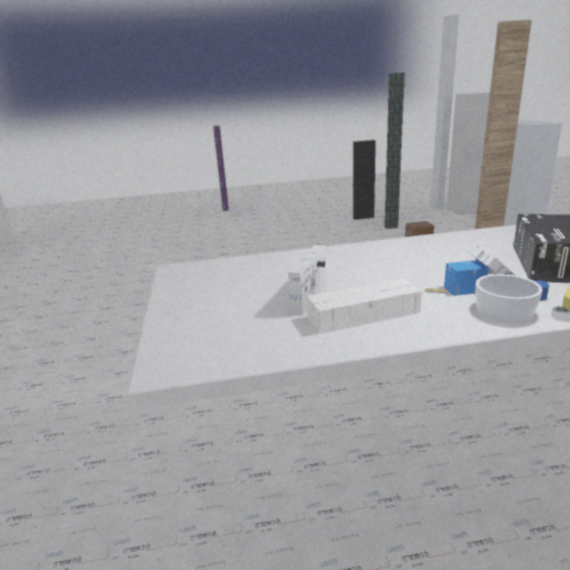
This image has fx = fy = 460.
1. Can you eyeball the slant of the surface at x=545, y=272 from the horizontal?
90°.
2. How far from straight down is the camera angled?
66°.
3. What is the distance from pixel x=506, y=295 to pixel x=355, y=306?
28.4 cm.
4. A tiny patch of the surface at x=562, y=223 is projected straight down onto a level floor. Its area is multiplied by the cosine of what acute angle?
0°.
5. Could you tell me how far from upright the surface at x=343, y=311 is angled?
1°.
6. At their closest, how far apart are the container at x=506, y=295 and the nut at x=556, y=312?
2.2 cm.
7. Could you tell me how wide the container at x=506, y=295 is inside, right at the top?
9.1 cm.
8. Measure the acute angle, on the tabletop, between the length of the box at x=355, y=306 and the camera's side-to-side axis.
17°.
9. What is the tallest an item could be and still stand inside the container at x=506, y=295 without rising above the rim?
4.3 cm.
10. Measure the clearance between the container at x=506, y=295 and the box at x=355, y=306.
9.1 cm.
